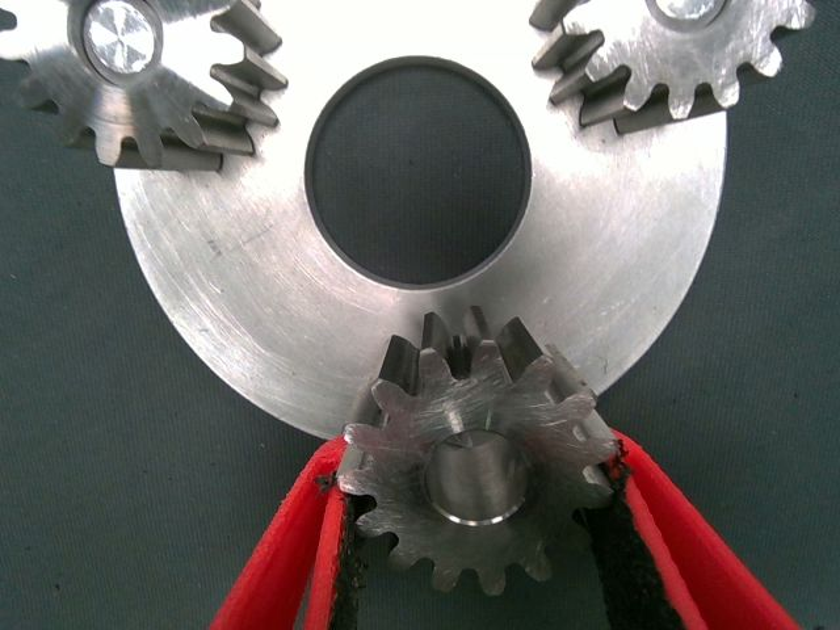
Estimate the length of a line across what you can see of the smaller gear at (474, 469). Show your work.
Physical span ~ 3.7 cm
Edge pixels: (428, 558), (538, 347)
Span in pixels = sqrt((538 - 428)**2 + (558 - 347)**2) = 238 px
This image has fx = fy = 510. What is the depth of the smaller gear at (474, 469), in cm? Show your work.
Distance = focal length * physical span / span in pixels = 510 * 3.7 / 238 = 7.9 cm
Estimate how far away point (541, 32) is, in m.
0.11
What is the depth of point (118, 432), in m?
0.14
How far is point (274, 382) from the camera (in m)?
0.13
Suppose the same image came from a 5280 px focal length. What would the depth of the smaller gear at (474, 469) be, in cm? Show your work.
Distance = focal length * physical span / span in pixels = 5280 * 3.7 / 238 = 82.1 cm
